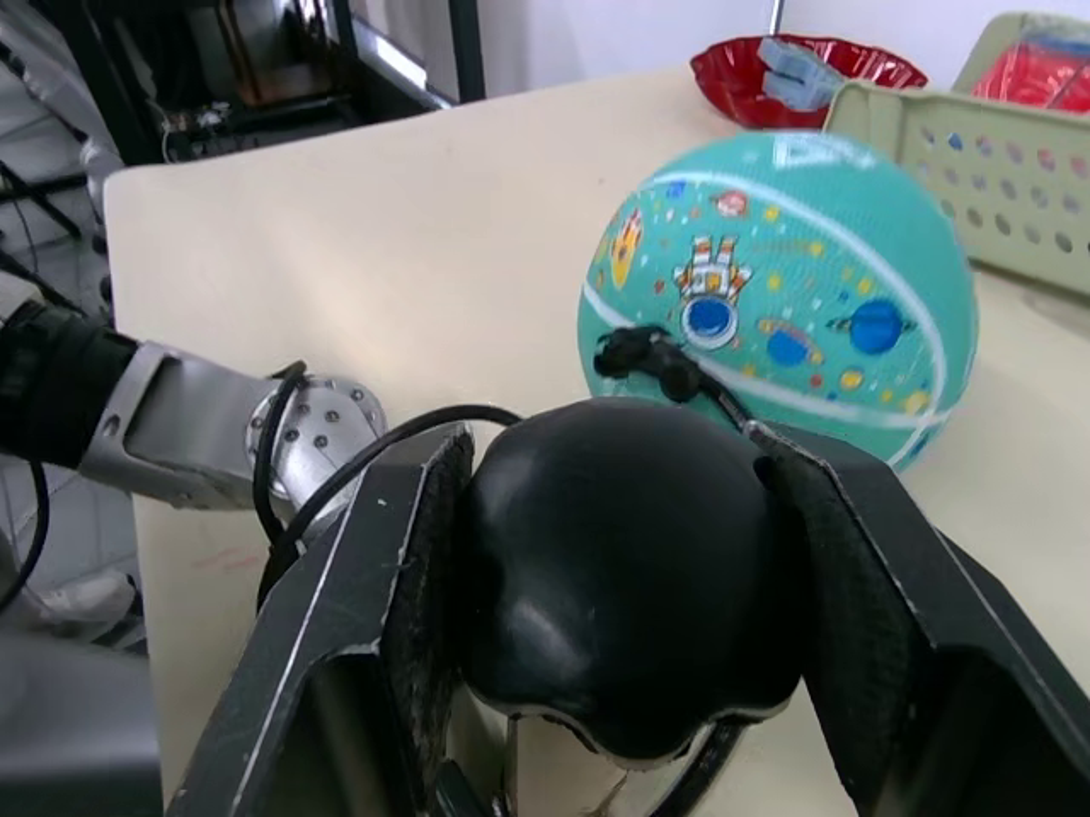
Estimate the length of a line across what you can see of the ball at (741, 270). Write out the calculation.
Actual span: about 14.0 cm
Edge pixels: (603, 237), (975, 328)
Span in pixels = sqrt((975 - 603)^2 + (328 - 237)^2) = 383 px
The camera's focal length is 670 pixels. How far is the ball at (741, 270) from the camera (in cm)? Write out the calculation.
Depth = focal length * actual span / span in pixels = 670 * 14.0 / 383 = 24.5 cm
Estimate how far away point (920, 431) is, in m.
0.226
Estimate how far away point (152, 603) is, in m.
0.309
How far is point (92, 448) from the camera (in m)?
0.248
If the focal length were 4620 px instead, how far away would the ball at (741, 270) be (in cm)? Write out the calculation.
Depth = focal length * actual span / span in pixels = 4620 * 14.0 / 383 = 168.9 cm
